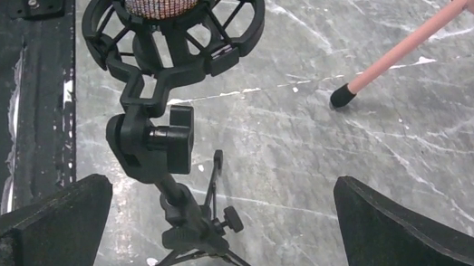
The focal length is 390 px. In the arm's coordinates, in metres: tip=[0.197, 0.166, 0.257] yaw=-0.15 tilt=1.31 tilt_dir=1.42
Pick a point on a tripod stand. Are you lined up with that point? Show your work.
Tripod stand: pixel (151, 147)
Spot straight below the gripper: (235, 263)
Error right in the image ≈ -0.028 m
Error up in the image ≈ 0.017 m
Image right, in the arm's axes = (cos(yaw), sin(yaw)) = (cos(-0.15), sin(-0.15)) = (0.989, -0.149)
Image up, in the arm's axes = (-sin(yaw), cos(yaw)) = (0.149, 0.989)
Move = error right · image right + error up · image up = -0.028 · (0.989, -0.149) + 0.017 · (0.149, 0.989) = (-0.025, 0.021) m
New position = tip + move = (0.197, 0.166) + (-0.025, 0.021) = (0.172, 0.187) m
Length of the move = √((-0.025)² + 0.021²) = 0.033 m
Lined up (within 0.02 m)? 0.033 ≥ 0.02, so no
